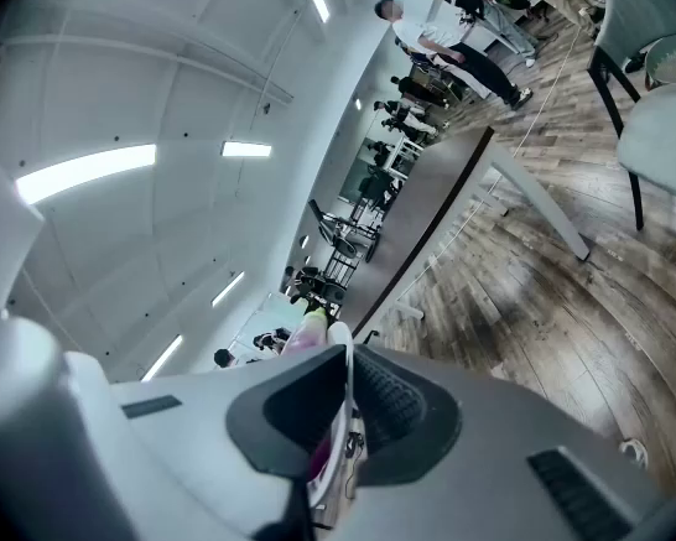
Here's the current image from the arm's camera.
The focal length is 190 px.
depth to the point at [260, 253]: 17 ft.
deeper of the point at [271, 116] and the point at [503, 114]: The point at [271, 116].
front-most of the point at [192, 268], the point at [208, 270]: The point at [192, 268].
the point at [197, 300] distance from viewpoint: 14 ft.
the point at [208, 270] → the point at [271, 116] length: 13 ft.
